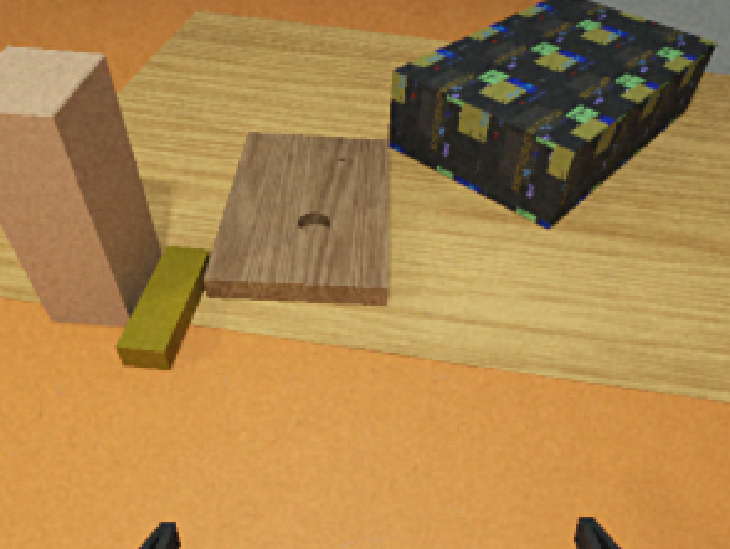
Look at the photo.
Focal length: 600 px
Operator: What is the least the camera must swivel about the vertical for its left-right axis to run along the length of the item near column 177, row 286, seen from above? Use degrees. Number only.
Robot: 84
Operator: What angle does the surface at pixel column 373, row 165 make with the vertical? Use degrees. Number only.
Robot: 90
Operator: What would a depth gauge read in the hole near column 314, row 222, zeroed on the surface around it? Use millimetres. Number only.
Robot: 9
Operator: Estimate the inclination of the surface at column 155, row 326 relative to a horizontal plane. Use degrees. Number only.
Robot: 0
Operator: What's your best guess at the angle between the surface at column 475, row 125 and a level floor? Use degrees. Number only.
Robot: 89
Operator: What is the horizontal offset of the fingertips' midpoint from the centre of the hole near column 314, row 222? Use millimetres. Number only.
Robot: 229
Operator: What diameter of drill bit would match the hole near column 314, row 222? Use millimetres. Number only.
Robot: 19
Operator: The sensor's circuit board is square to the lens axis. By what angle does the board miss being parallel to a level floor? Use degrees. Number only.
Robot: 48
